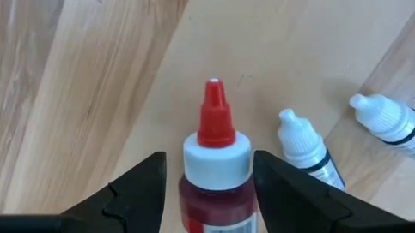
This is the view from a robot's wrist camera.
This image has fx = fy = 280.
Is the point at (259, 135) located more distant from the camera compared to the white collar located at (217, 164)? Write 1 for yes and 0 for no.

1

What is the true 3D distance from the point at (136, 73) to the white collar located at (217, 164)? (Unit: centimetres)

5.2 centimeters.

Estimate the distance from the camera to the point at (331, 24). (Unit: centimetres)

12.1 centimeters.

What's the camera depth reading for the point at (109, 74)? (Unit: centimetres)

11.6 centimeters.

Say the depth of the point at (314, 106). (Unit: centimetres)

13.5 centimeters.

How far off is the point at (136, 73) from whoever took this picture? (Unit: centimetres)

11.7 centimeters.

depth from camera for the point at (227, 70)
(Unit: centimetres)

12.2 centimeters.

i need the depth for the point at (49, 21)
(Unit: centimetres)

10.5 centimeters.

